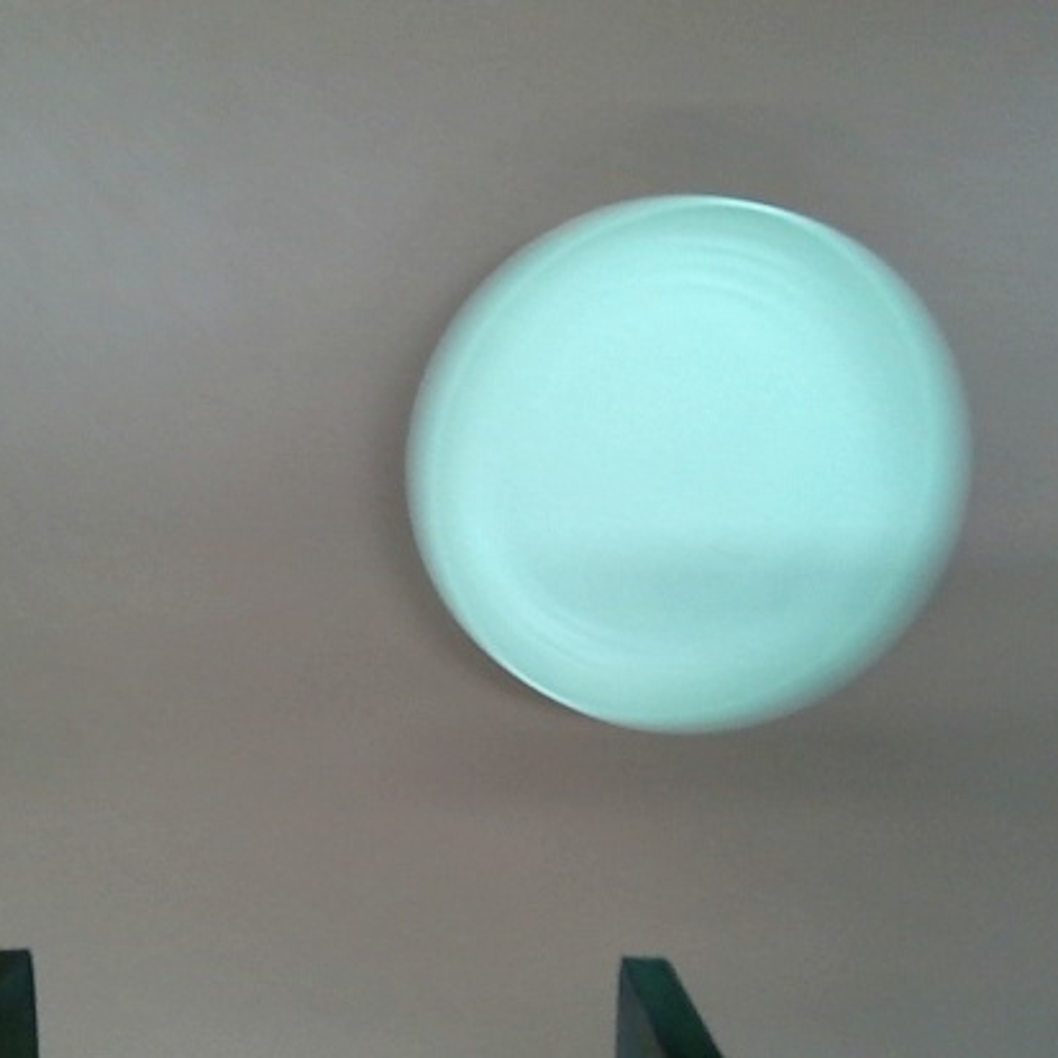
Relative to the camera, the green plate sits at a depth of 43.1 cm.
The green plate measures 24.0 cm across.
